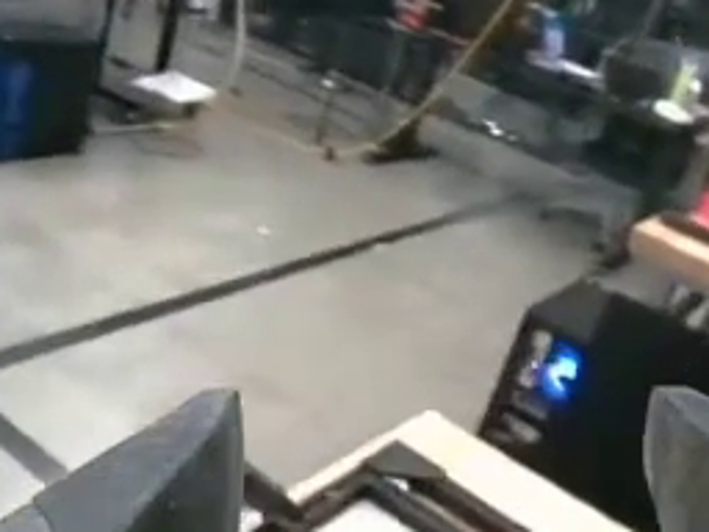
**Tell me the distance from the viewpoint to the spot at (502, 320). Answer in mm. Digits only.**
3501

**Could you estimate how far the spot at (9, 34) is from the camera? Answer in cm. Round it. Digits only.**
329

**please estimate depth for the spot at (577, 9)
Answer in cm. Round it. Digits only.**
464

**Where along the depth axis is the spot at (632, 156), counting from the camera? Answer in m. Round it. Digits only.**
4.61

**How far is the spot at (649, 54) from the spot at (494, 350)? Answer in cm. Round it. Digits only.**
198

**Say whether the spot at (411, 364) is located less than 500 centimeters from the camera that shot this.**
yes

